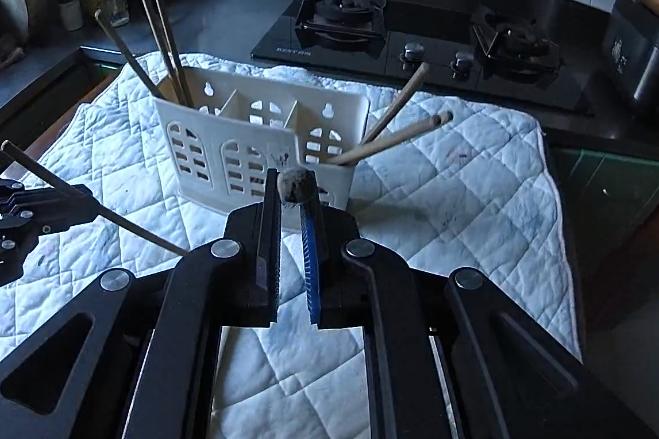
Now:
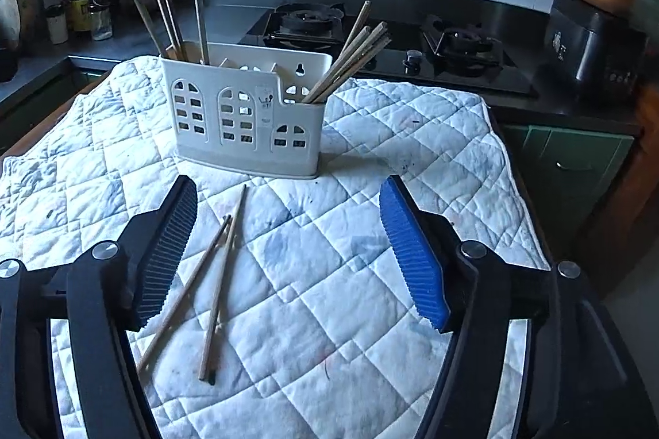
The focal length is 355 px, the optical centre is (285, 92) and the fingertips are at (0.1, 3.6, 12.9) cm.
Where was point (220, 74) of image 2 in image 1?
[223, 125]
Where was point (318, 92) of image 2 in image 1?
[346, 160]
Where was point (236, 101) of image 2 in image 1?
[243, 155]
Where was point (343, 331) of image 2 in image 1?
[346, 430]
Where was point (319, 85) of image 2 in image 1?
[349, 152]
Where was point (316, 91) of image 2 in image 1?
[344, 159]
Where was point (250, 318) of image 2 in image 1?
[247, 410]
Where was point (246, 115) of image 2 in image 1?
[256, 171]
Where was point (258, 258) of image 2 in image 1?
[262, 340]
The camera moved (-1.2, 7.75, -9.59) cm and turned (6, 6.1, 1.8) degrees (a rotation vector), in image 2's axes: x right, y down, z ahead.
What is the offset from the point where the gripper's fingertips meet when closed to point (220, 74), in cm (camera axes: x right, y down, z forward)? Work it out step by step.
In image 1: (223, 125)
Lens distortion: small
With the camera's turn undone = (223, 125) rotated by (-6, -6.1, -1.8) degrees = (184, 167)
Shift in y = 167 - 74 = 93 px
Pixels from centre = 167 - 92 = 75 px
Depth = (focal length * move down - pixels from centre * move ahead) / shift = (355 * 7.75 - 75 * (-9.59)) / 93 = (2751.25 - (-719.25)) / 93 = 3470.5 / 93 = 37.3 cm
Right of the camera = (x - centre x) * depth / focal length = (220 - 285) * 37.3 / 355 = -6.8 cm
Down from the camera = (y - centre y) * depth / focal length = (74 - 92) * 37.3 / 355 = -1.9 cm
Offset = (right, down, depth) - fingertips = (-6.8, -1.9, 37.3) - (0.1, 3.6, 12.9) = (-6.9, -5.5, 24.4) cm
If I closed now, would that point be between the fingertips? no
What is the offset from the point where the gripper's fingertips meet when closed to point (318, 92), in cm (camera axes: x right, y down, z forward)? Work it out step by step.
In image 1: (346, 160)
Lens distortion: small
With the camera's turn undone = (346, 160) rotated by (-6, -6.1, -1.8) degrees = (311, 197)
Shift in y = 197 - 92 = 105 px
Pixels from centre = 197 - 92 = 105 px
Depth = (focal length * move down - pixels from centre * move ahead) / shift = (355 * 7.75 - 105 * (-9.59)) / 105 = (2751.25 - (-1006.95)) / 105 = 3758.2 / 105 = 35.8 cm
Right of the camera = (x - centre x) * depth / focal length = (318 - 285) * 35.8 / 355 = 3.3 cm
Down from the camera = (y - centre y) * depth / focal length = (92 - 92) * 35.8 / 355 = 0.0 cm
Offset = (right, down, depth) - fingertips = (3.3, 0.0, 35.8) - (0.1, 3.6, 12.9) = (3.2, -3.6, 22.9) cm
If I closed now, would that point be between the fingertips? no
